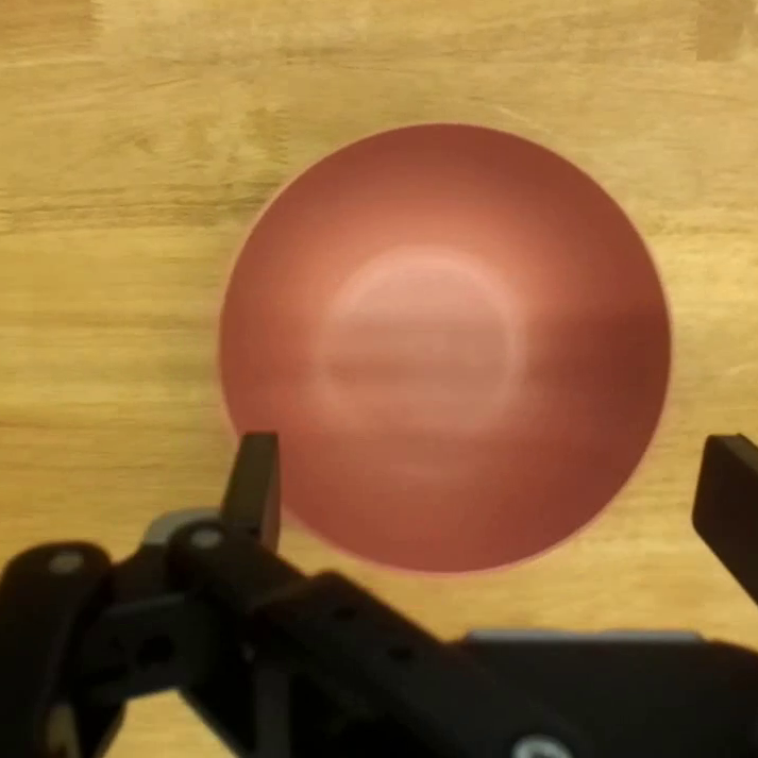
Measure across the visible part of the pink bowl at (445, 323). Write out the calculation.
Real size ≈ 18.2 cm
Edges: (328, 157), (564, 538)
Size in the image = sqrt((564 - 328)^2 + (538 - 157)^2) = 448 px
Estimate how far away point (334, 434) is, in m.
0.36
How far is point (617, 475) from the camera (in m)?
0.32
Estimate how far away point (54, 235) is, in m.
0.37
